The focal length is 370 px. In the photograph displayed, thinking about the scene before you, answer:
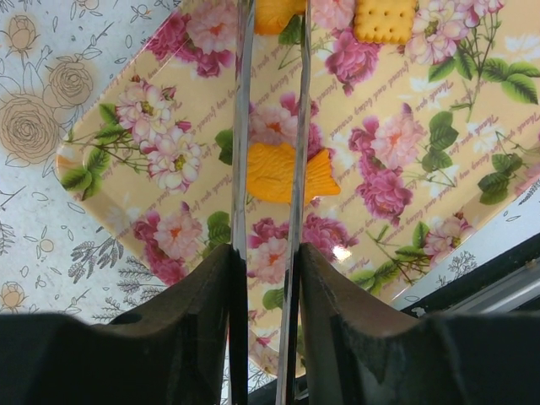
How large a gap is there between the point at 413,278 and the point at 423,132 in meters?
0.091

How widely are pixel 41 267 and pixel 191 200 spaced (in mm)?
116

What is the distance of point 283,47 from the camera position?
214 mm

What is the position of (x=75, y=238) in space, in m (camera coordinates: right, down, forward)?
(-0.130, 0.024, 0.242)

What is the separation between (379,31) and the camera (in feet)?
0.668

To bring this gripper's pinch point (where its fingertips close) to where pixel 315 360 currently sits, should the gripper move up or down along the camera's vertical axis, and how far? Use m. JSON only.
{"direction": "down", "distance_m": 0.018}

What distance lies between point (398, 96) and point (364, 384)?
0.198m

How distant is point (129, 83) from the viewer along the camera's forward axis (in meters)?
0.213

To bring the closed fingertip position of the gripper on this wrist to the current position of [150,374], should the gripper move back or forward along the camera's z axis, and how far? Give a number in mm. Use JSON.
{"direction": "back", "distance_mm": 98}

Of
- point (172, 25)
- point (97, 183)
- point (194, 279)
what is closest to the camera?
point (194, 279)

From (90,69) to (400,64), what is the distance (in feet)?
0.611

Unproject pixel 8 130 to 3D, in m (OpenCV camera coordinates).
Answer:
(-0.166, -0.046, 0.229)

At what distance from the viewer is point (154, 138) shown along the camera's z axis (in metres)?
0.225

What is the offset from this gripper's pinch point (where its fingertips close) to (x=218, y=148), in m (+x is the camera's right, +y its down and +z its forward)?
(-0.030, -0.054, 0.076)

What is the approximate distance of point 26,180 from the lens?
0.235 m

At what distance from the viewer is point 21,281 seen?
0.814 ft

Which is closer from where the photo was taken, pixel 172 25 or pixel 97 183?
pixel 172 25

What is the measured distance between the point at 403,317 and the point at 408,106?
0.175m

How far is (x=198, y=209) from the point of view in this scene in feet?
0.765

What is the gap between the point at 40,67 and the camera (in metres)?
0.222

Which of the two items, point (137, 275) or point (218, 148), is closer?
point (218, 148)

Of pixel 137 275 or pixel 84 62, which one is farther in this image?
pixel 137 275

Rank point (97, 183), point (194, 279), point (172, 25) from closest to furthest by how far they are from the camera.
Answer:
point (194, 279)
point (172, 25)
point (97, 183)

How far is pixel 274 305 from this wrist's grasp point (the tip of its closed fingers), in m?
0.109

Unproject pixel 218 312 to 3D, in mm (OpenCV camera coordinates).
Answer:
(-14, 30, 97)

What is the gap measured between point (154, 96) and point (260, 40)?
2.81 inches

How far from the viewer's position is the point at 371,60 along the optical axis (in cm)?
21.4
